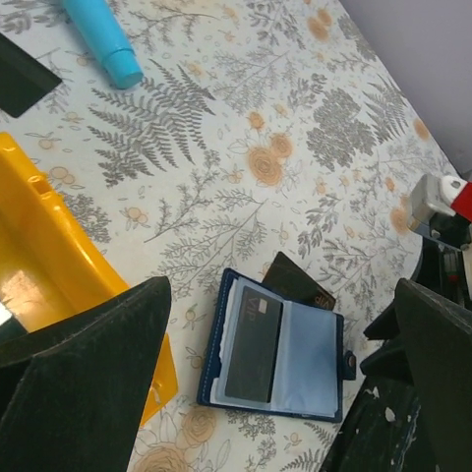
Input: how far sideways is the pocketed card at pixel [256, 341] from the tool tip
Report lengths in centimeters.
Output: 2.3 centimeters left
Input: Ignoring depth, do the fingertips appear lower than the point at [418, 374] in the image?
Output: no
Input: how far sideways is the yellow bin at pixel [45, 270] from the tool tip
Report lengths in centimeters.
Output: 15.9 centimeters left
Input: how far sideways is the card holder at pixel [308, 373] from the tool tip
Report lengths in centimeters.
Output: 2.1 centimeters right
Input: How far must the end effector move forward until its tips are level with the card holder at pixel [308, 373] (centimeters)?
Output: ~4.8 centimeters
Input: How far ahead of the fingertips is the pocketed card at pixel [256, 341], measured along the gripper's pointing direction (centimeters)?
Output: ~5.5 centimeters
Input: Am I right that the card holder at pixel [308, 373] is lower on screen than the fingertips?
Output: yes
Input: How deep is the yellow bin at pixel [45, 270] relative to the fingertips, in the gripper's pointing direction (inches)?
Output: ~2.5 inches
